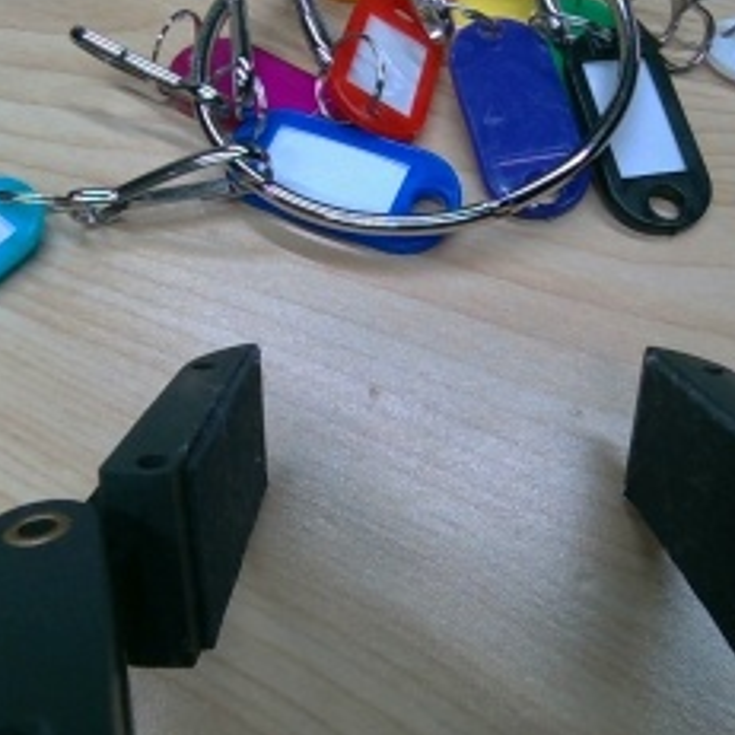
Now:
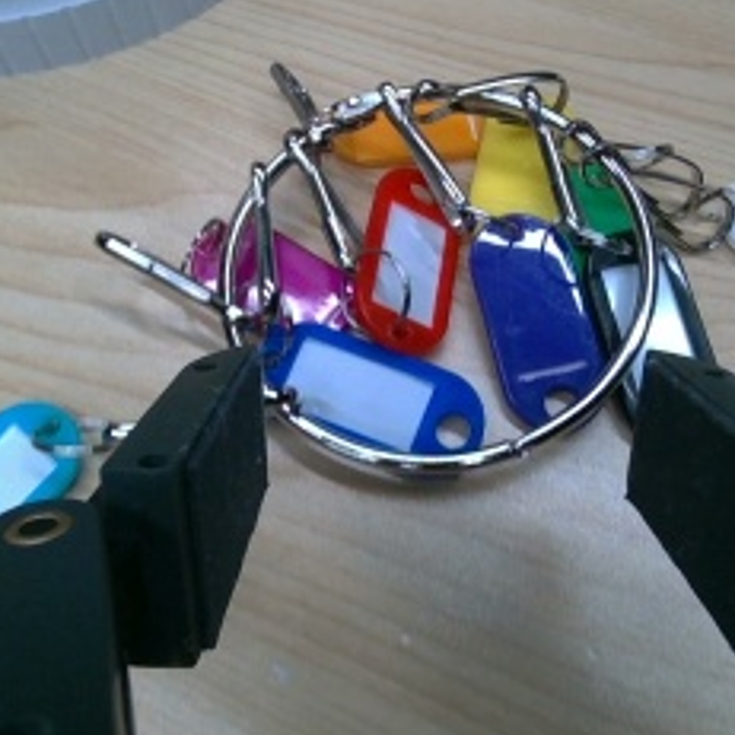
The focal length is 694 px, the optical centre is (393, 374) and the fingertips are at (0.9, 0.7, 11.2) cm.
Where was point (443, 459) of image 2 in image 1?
[417, 219]
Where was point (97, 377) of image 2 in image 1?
[66, 168]
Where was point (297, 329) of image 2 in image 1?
[272, 117]
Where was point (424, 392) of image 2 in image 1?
[399, 172]
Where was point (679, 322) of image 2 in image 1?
[666, 124]
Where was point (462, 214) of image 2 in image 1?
[444, 18]
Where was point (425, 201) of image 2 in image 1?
[407, 20]
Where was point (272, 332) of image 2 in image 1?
[245, 116]
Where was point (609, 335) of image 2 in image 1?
[590, 123]
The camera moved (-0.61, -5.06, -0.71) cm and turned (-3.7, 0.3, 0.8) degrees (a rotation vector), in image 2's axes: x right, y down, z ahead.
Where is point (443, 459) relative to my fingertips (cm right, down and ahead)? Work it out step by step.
Match in image 1: (417, 219)
Lens distortion: small
Without the rotation = (417, 219) rotated by (3.7, -0.3, -0.8) degrees = (411, 171)
Parallax in y = 171 − 459 = -288 px
Pixels from centre = 171 − 374 = -203 px
Depth = (focal length × move down − pixels from centre × move ahead) ÷ parallax = (694 × (-5.06) − (-203) × (-0.71)) ÷ (-288) = (-3511.64 − 144.13) ÷ (-288) = -3655.77 ÷ (-288) = 12.7 cm
Right of the camera = (x − centre x) × depth ÷ focal length = (443 − 393) × 12.7 ÷ 694 = 0.9 cm
Down from the camera = (y − centre y) × depth ÷ focal length = (459 − 374) × 12.7 ÷ 694 = 1.6 cm
From the fingertips = (right, down, depth) − fingertips = (0.9, 1.6, 12.7) − (0.9, 0.7, 11.2) = (0.0, 0.9, 1.5) cm
Is that point where the fingertips would close? maybe
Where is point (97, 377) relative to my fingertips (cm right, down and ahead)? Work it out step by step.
Match in image 1: (66, 168)
Lens distortion: small
Without the rotation = (66, 168) rotated by (3.7, -0.3, -0.8) degrees = (51, 122)
Parallax in y = 122 − 377 = -255 px
Pixels from centre = 122 − 374 = -252 px
Depth = (focal length × move down − pixels from centre × move ahead) ÷ parallax = (694 × (-5.06) − (-252) × (-0.71)) ÷ (-255) = (-3511.64 − 178.92) ÷ (-255) = -3690.56 ÷ (-255) = 14.5 cm
Right of the camera = (x − centre x) × depth ÷ focal length = (97 − 393) × 14.5 ÷ 694 = -6.2 cm
Down from the camera = (y − centre y) × depth ÷ focal length = (377 − 374) × 14.5 ÷ 694 = 0.1 cm
From the fingertips = (right, down, depth) − fingertips = (-6.2, 0.1, 14.5) − (0.9, 0.7, 11.2) = (-7.1, -0.6, 3.3) cm
Is that point where the fingertips would close? no
